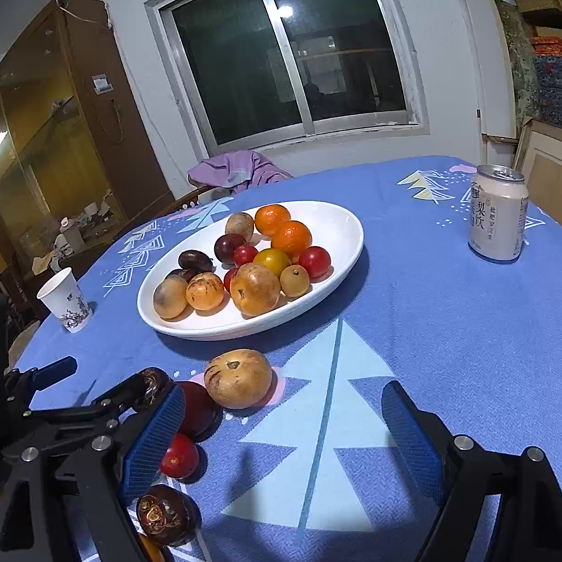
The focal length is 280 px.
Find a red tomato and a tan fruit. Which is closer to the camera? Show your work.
Red tomato: at (179, 461), depth ≈ 14.5 cm
Tan fruit: at (237, 378), depth ≈ 17.6 cm
Depths: 14.5 < 17.6
Closer to the camera: red tomato
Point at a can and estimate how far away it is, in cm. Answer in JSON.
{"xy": [500, 194], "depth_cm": 18.7}
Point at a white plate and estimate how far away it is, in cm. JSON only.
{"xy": [337, 231], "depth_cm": 31.0}
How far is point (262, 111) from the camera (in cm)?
121.3
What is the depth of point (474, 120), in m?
0.905
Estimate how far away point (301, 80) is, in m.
1.054
